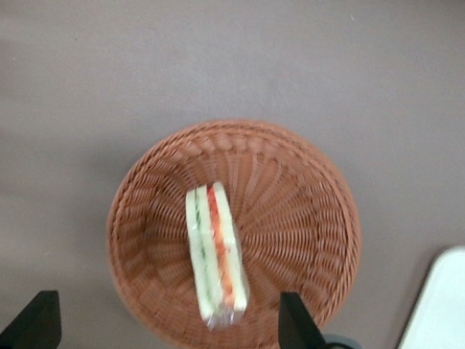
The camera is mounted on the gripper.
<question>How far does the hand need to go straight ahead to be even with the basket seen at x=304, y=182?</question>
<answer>about 290 mm</answer>
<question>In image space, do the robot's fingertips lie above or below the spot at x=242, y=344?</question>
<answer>above</answer>
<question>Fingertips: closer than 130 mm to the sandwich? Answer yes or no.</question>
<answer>no</answer>
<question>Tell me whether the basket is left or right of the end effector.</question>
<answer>right</answer>
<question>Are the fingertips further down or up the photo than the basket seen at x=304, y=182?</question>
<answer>down</answer>
